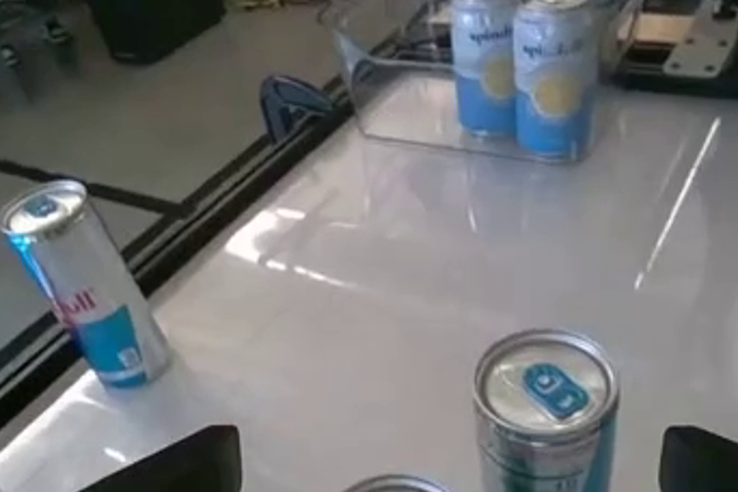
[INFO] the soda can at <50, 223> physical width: 5.0 centimetres
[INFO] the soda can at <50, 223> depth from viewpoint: 39.0 centimetres
